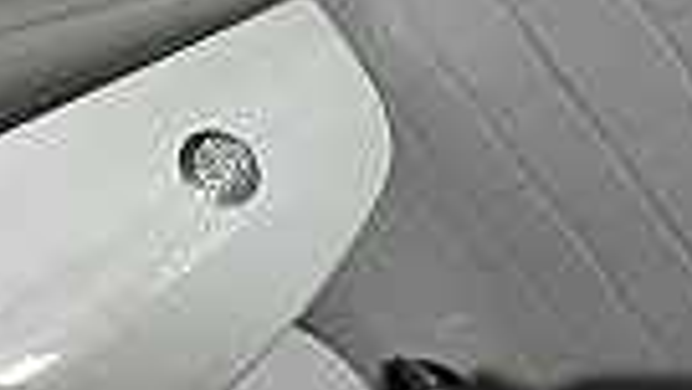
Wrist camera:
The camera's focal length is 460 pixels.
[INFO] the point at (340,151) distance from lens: 0.40 meters
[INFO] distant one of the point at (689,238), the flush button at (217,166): the point at (689,238)
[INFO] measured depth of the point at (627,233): 0.47 meters
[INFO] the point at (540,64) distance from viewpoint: 0.43 meters
